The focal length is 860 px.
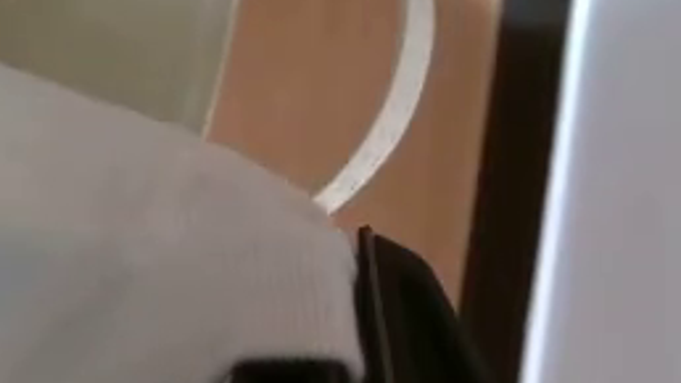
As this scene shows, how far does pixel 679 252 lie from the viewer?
66.9 cm

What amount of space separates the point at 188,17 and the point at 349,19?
0.421m

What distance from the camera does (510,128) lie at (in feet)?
2.767

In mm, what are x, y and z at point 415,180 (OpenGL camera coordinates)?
(69, 8, -807)

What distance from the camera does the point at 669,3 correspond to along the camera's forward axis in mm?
756

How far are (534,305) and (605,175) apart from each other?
0.408ft

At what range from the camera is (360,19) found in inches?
31.28

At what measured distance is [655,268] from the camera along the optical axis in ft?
2.231

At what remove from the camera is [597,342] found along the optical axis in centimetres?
69.6

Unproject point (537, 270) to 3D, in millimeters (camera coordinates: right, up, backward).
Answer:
(173, -71, -764)

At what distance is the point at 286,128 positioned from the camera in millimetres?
722

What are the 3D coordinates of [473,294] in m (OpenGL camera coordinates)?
(0.124, -0.098, -0.804)

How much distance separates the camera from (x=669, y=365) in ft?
2.104

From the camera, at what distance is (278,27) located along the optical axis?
738mm

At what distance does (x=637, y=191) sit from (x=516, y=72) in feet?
0.649

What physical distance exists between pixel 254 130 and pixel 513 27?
31.8 centimetres
